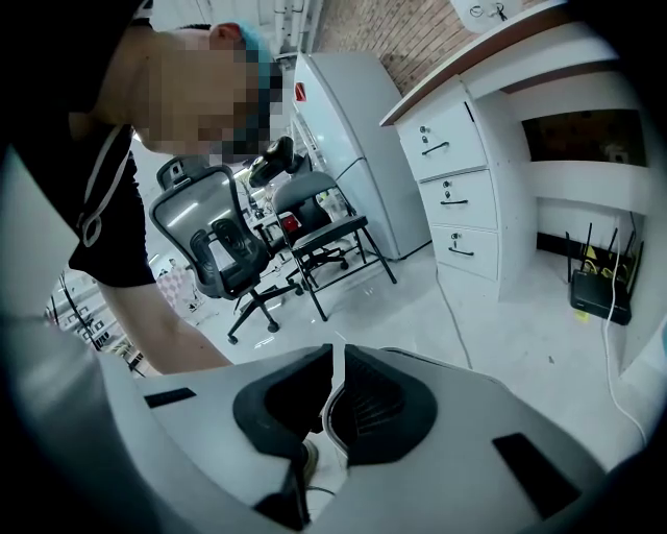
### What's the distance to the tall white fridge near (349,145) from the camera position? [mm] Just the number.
742

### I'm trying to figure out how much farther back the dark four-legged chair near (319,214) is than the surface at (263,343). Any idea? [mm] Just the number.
395

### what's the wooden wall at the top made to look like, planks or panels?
it's actually a brick wall, not a wooden one.

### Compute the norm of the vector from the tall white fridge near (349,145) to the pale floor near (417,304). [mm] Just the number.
895

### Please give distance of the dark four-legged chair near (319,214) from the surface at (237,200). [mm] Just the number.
639

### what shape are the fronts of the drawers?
rectangular

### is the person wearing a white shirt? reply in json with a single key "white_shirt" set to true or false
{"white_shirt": false}

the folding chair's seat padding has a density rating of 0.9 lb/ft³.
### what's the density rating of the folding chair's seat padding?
0.9 lb/ft³

